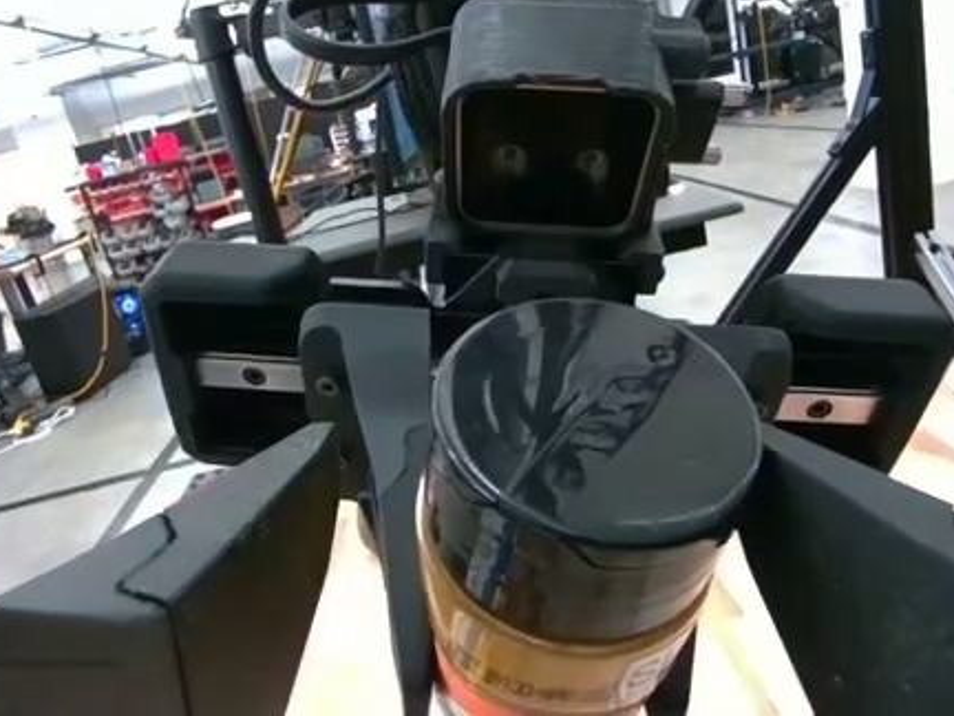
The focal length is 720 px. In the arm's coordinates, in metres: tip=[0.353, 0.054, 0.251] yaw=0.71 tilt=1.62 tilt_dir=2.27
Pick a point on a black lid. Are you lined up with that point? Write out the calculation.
Black lid: pixel (586, 440)
Going straight down, the gripper lands at: (536, 449)
Offset right in the picture: about 0.007 m
Offset up in the picture: about -0.018 m
Picture right, in the arm's axes = (cos(yaw), sin(yaw)) = (cos(0.71), sin(0.71)) = (0.758, 0.652)
Picture up, in the arm's axes = (-sin(yaw), cos(yaw)) = (-0.652, 0.758)
Move = offset right * picture right + offset up * picture up = 0.007 * (0.758, 0.652) + (-0.018) * (-0.652, 0.758) = (0.017, -0.009) m
New position = tip + move = (0.353, 0.054) + (0.017, -0.009) = (0.370, 0.045) m
Distance to move = sqrt(0.017^2 + (-0.009)^2) = 0.019 m
Lined up (within 0.02 m)? 0.019 < 0.02, so yes
